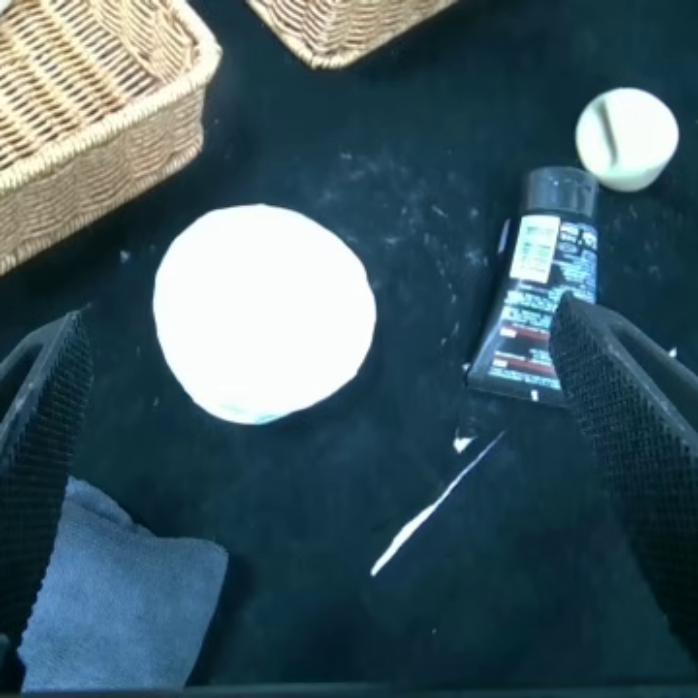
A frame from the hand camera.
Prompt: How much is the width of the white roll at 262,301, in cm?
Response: 10.5 cm

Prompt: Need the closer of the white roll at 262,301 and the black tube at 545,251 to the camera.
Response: the white roll

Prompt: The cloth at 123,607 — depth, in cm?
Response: 23.0 cm

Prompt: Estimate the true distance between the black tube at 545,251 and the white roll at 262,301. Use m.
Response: 0.161 m

